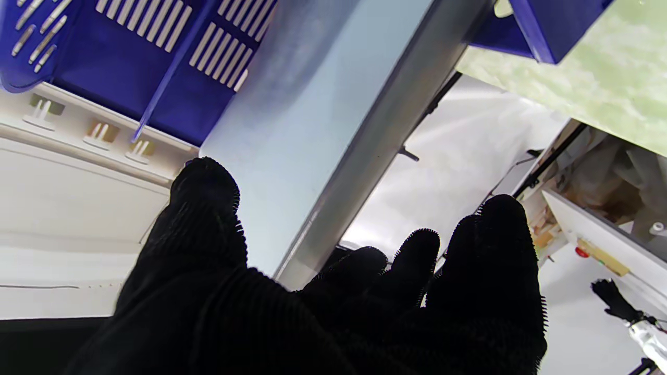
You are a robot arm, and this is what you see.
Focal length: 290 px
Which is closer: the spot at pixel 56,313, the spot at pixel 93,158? The spot at pixel 93,158.
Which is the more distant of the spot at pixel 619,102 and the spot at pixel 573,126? The farther one is the spot at pixel 573,126.
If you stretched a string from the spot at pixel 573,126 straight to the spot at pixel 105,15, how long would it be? Roughly 144.9 centimeters.
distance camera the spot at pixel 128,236 Close to 71.6 centimeters.
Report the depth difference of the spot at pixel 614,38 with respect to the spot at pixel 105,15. The spot at pixel 614,38 sits 4.1 centimeters further back.
